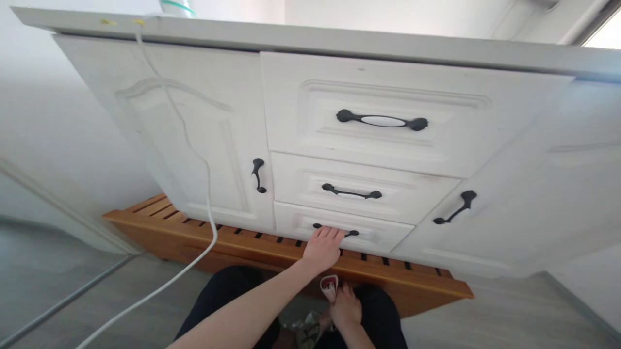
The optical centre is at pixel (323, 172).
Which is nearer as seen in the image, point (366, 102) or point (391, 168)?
point (366, 102)

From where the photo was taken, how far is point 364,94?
0.213m

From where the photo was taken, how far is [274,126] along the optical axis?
28.4 cm

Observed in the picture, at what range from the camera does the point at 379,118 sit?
0.213 m

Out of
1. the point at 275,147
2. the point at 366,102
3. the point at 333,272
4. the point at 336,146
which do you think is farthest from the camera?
the point at 333,272

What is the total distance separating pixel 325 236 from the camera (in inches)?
16.26

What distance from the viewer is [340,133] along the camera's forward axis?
25.8 centimetres

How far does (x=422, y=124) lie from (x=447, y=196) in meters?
0.230

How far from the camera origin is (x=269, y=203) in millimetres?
451

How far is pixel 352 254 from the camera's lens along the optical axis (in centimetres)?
57.1

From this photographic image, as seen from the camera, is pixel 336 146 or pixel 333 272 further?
pixel 333 272

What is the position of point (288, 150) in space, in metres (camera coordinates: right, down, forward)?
(-0.072, -0.060, 0.313)

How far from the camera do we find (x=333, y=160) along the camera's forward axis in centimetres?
30.5

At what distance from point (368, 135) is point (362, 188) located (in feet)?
0.534

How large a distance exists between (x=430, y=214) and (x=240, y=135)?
1.650ft

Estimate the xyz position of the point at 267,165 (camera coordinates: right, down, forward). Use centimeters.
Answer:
(-13.3, -2.1, 35.8)

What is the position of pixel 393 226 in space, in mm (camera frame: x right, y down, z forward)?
(195, 202, 418)

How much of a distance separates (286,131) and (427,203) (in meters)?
0.374

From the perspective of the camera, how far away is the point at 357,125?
241mm

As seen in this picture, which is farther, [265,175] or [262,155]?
[265,175]

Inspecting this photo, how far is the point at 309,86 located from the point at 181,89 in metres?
0.244

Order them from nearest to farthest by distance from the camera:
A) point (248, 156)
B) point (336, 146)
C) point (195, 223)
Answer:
point (336, 146) < point (248, 156) < point (195, 223)

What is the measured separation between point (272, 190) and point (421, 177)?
358mm
